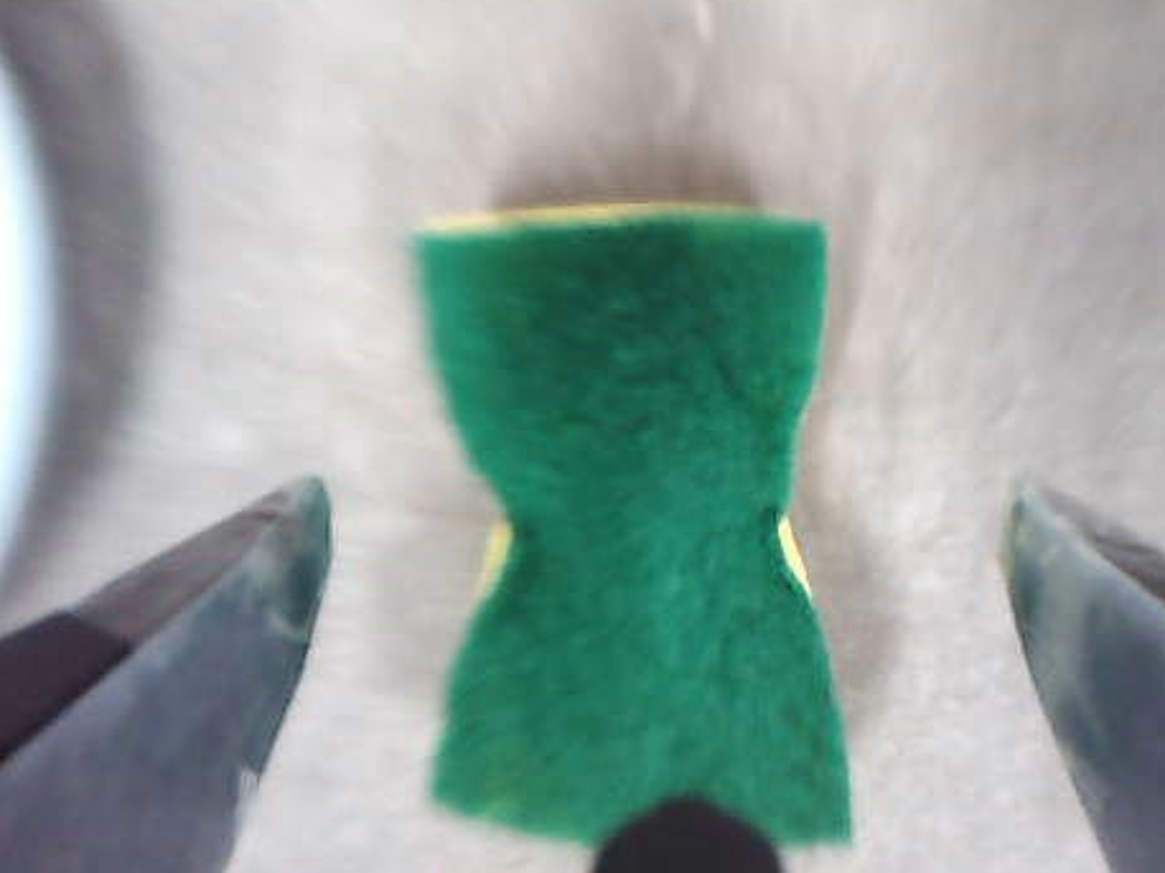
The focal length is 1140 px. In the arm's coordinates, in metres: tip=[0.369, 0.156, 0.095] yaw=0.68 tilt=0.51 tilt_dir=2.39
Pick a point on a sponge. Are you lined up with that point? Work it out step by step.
Sponge: pixel (632, 502)
Spot straight below the gripper: (685, 490)
Offset right in the picture: about -0.009 m
Offset up in the picture: about -0.002 m
Picture right, in the arm's axes = (cos(yaw), sin(yaw)) = (cos(0.68), sin(0.68)) = (0.778, 0.629)
Picture up, in the arm's axes = (-sin(yaw), cos(yaw)) = (-0.629, 0.778)
Move = offset right * picture right + offset up * picture up = -0.009 * (0.778, 0.629) + (-0.002) * (-0.629, 0.778) = (-0.006, -0.007) m
Goal = tip + move = (0.369, 0.156) + (-0.006, -0.007) = (0.363, 0.149) m
Length of the move = sqrt((-0.006)^2 + (-0.007)^2) = 0.009 m
Lined up (within 0.02 m)? 0.009 < 0.02, so yes
